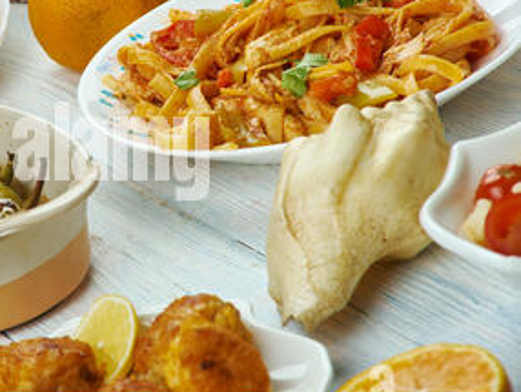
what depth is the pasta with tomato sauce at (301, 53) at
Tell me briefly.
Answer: The pasta with tomato sauce at (301, 53) has a depth from the camera of 82.0 centimetres.
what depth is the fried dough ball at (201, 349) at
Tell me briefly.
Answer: The fried dough ball at (201, 349) has a depth from the camera of 59.8 centimetres.
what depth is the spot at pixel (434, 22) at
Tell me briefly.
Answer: The spot at pixel (434, 22) has a depth from the camera of 80.7 centimetres.
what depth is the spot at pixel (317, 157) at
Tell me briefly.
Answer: The spot at pixel (317, 157) has a depth from the camera of 66.3 centimetres.
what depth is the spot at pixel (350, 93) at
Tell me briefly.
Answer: The spot at pixel (350, 93) has a depth from the camera of 78.2 centimetres.
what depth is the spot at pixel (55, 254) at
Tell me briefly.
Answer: The spot at pixel (55, 254) has a depth from the camera of 69.4 centimetres.
